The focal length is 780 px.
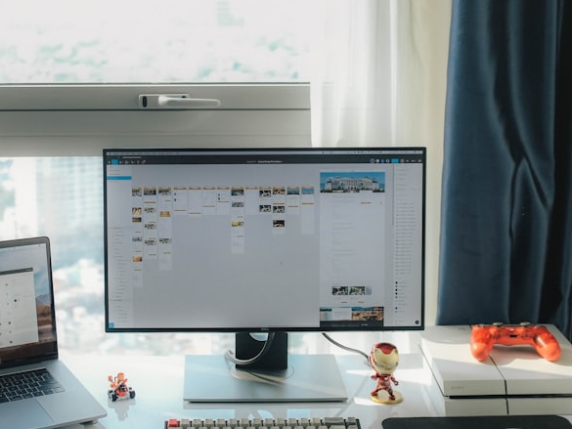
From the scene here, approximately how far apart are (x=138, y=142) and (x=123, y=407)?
22.7 inches

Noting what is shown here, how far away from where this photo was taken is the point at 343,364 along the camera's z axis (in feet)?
5.29

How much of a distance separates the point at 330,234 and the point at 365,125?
0.90ft

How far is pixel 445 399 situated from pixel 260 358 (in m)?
0.35

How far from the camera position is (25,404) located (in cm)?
135

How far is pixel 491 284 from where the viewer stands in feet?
5.47

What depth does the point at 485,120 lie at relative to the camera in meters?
1.59

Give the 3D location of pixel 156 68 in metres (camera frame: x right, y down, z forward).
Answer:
(-0.28, -0.32, 1.67)

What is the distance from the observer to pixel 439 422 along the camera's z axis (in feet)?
4.54

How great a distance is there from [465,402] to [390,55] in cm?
69

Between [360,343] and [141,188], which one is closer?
[141,188]

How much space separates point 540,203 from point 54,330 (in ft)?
3.30

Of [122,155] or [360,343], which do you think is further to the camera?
[360,343]

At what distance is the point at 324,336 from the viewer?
5.60 feet

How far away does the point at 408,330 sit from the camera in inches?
60.8

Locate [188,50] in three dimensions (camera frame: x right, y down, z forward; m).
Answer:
(-0.21, -0.36, 1.66)

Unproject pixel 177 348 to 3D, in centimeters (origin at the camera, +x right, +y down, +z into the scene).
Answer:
(-26, 32, 183)

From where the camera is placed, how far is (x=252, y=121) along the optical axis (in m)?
1.69

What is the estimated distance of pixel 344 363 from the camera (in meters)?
1.62

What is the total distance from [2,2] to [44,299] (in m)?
0.66
